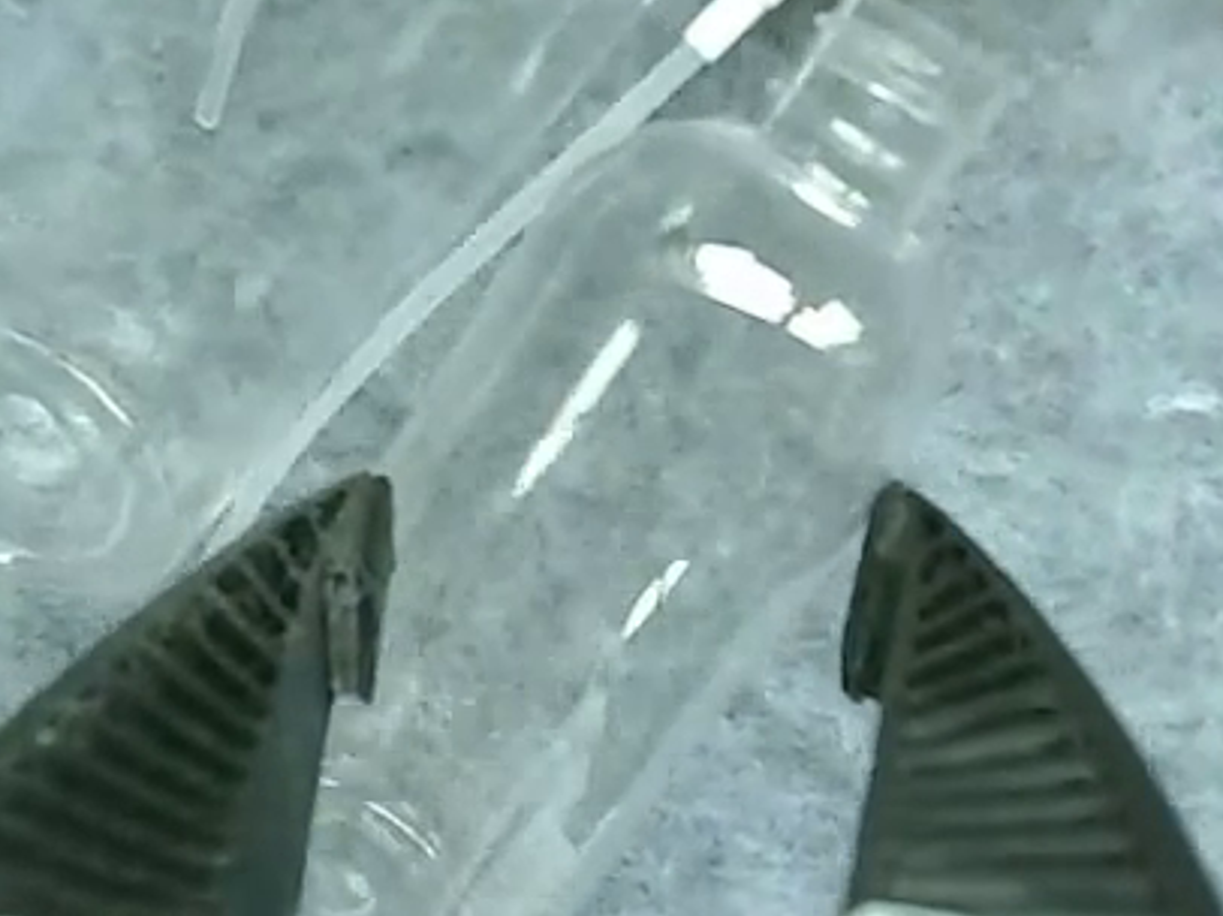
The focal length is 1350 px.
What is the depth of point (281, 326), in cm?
15.1
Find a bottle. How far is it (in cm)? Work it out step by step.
Location: (646, 444)
Endpoints: (425, 383), (788, 616)
Size in pixels = sqrt((788 - 425)^2 + (616 - 383)^2) = 431 px
Physical size ≈ 4.8 cm
Distance from the camera = focal length * physical size / size in pixels = 1350 * 4.8 / 431 = 15.0 cm
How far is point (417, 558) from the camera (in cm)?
15.5
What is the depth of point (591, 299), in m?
0.147
